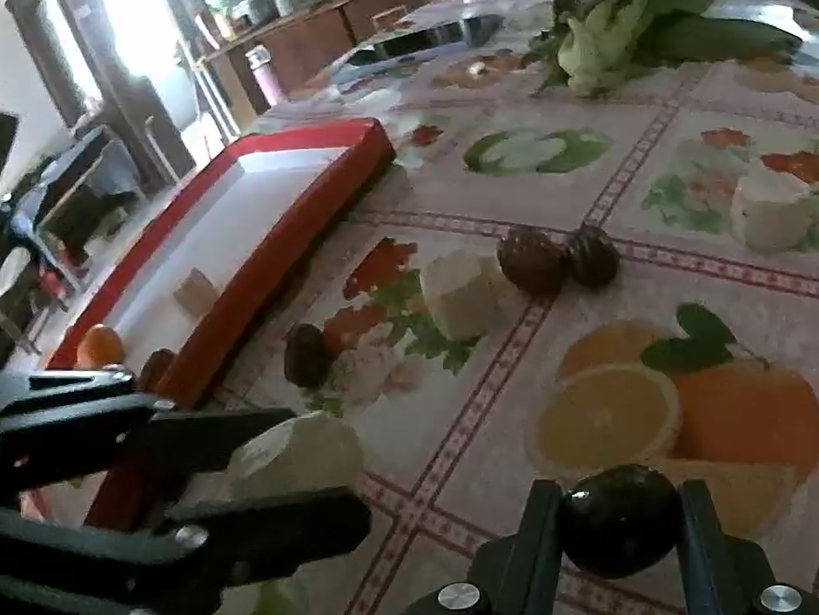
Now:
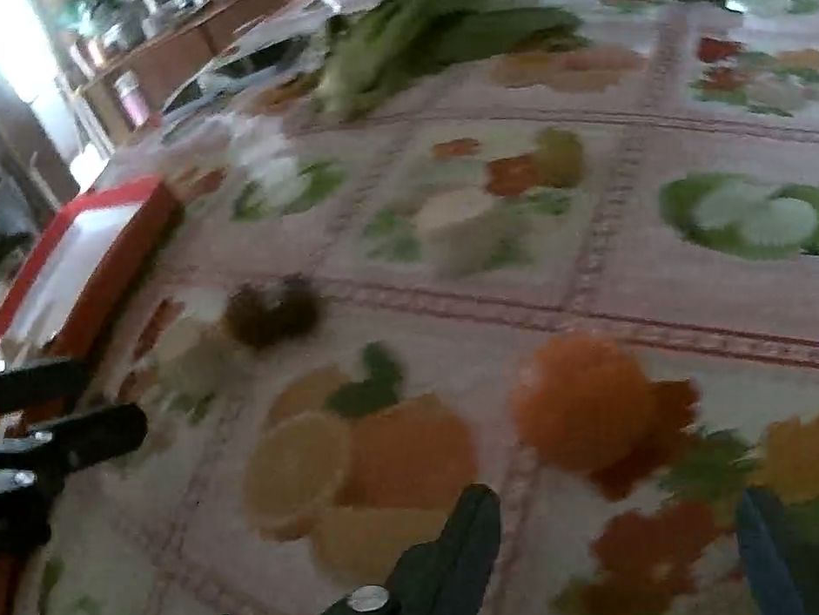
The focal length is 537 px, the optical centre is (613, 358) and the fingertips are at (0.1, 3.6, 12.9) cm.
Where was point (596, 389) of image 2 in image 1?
out of view
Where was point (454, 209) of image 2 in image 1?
[772, 188]
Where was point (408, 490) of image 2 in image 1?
[751, 447]
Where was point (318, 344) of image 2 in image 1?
[618, 299]
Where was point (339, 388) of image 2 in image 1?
[654, 343]
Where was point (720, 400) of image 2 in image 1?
out of view
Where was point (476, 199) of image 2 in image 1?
[793, 183]
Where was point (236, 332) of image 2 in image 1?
[513, 277]
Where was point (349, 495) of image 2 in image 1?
[679, 449]
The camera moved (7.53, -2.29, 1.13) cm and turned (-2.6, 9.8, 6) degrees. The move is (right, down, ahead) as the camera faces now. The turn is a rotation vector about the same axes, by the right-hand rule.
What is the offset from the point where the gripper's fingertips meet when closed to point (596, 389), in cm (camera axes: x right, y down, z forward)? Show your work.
In image 1: out of view, so can't triangulate
Estimated depth ≈ 12.5 cm
Right of the camera = (x - centre x) · depth / focal length = (596 - 613) · 12.5 / 537 = -0.4 cm
Down from the camera = (y - centre y) · depth / focal length = (389 - 358) · 12.5 / 537 = 0.7 cm
From the fingertips = (right, down, depth) - fingertips = (-0.4, 0.7, 12.5) - (0.1, 3.6, 12.9) = (-0.5, -2.9, -0.4) cm
Between the fingers? no
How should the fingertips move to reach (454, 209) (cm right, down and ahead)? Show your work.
In image 1: (772, 188)
Lens distortion: too large to triangulate
Estimated depth ≈ 17.6 cm
Right of the camera ≈ -5.5 cm
Down from the camera ≈ -5.2 cm
From the fingertips = (right, down, depth) - fingertips = (-5.5, -5.2, 17.6) - (0.1, 3.6, 12.9) = (-5.6, -8.8, 4.7) cm
Between the fingers? no
